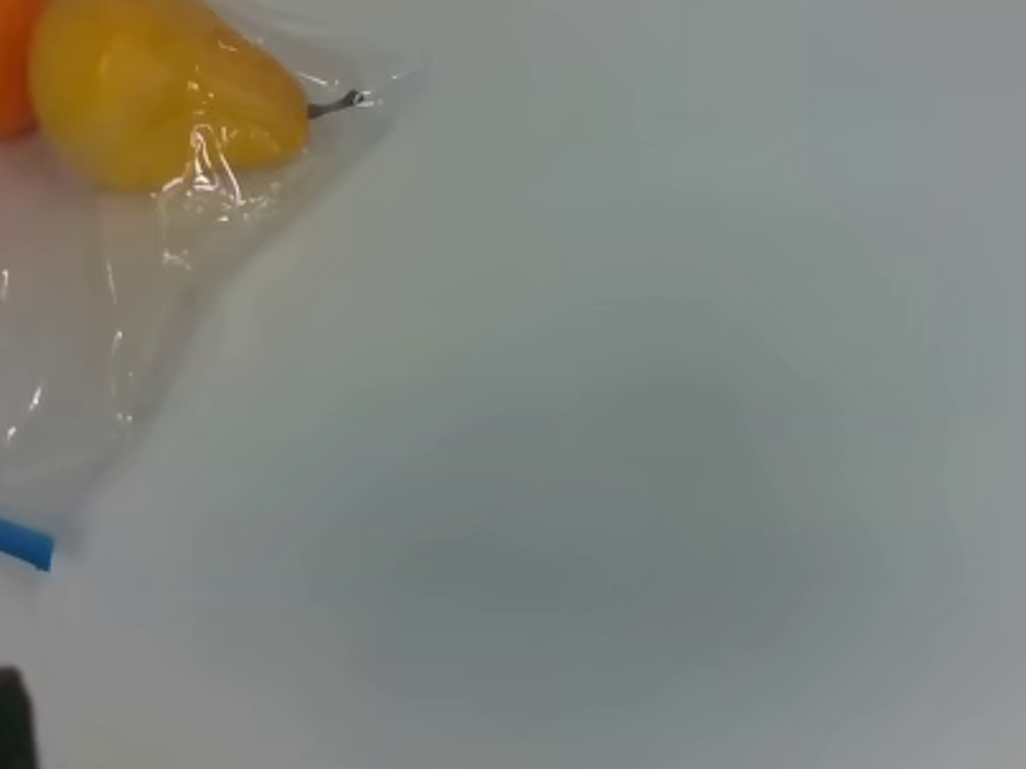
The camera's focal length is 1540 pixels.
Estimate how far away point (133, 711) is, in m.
0.42
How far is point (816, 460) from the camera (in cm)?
46.3
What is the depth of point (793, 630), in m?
0.43
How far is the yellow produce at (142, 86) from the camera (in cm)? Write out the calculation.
Physical size ~ 8.3 cm
Opposite edges: (48, 5), (243, 172)
Size in pixels = sqrt((243 - 48)**2 + (172 - 5)**2) = 257 px
Distance = focal length * physical size / size in pixels = 1540 * 8.3 / 257 = 49.7 cm
